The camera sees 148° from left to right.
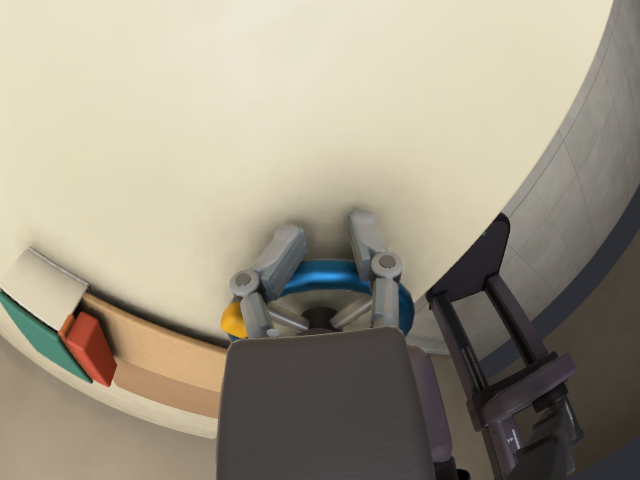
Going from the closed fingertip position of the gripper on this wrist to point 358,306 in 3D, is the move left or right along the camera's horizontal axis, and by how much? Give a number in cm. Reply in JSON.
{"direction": "right", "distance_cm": 2.3}

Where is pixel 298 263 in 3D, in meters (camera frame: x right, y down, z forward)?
(-0.010, 0.011, 0.116)

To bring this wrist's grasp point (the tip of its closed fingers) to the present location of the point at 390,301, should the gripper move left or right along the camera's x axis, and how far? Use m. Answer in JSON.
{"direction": "right", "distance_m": 0.025}

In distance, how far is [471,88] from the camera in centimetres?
8.6

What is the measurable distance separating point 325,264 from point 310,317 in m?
0.05

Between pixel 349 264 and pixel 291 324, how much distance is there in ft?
0.18

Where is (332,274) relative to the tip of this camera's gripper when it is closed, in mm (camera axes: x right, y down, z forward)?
(7, 16, -4)

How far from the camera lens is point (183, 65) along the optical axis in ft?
0.24

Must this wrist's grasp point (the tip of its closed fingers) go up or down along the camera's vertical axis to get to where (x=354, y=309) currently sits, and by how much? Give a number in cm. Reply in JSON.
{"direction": "down", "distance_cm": 4.1}

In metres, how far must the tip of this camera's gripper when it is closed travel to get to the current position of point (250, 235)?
0.04

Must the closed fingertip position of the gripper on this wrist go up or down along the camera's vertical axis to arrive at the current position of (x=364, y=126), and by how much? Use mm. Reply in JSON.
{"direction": "up", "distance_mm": 50}

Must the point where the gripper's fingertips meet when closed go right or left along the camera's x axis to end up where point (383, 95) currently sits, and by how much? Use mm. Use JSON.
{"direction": "right", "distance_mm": 28}

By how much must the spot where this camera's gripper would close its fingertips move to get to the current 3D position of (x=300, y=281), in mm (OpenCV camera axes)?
(-8, 20, -4)

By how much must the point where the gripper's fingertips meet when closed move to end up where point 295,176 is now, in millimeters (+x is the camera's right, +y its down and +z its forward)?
(-10, -29, -9)

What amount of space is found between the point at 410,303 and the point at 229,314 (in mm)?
101

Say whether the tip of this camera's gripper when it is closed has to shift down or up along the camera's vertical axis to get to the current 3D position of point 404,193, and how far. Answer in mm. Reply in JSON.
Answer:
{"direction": "up", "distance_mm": 24}

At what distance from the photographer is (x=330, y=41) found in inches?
2.99

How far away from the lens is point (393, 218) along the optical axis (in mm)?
129

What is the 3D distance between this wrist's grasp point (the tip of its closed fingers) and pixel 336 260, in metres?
0.01

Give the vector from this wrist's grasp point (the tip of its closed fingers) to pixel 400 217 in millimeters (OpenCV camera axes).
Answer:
(45, -12, 9)
